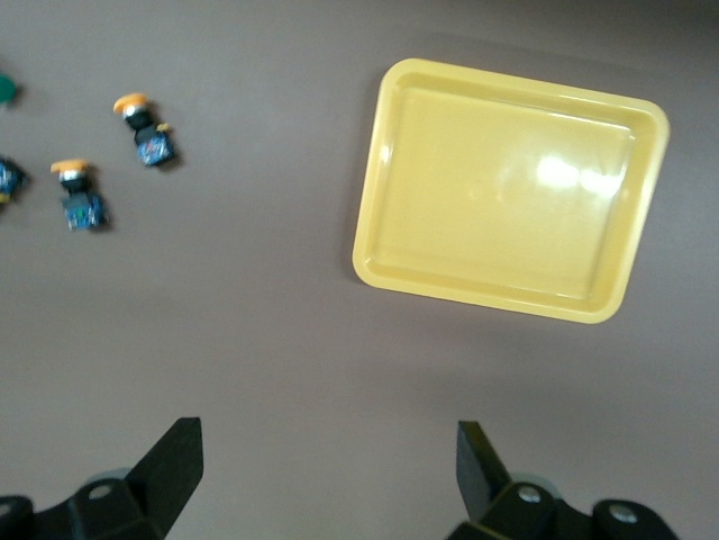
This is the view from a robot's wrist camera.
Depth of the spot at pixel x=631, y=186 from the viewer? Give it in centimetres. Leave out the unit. 52.0
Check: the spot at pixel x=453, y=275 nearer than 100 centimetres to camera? yes
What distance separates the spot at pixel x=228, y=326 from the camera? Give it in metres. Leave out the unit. 0.571
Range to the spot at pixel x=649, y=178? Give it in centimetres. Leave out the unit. 50.8
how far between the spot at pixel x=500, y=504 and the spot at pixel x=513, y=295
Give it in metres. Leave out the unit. 0.468
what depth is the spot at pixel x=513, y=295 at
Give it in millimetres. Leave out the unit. 542
